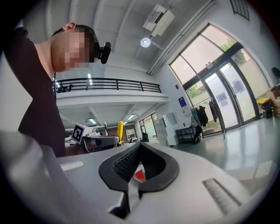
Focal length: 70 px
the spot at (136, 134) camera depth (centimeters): 597
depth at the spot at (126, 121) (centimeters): 578
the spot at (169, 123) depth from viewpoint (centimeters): 328
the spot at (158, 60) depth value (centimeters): 343
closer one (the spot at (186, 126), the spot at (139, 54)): spot at (186, 126)
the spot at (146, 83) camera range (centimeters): 382
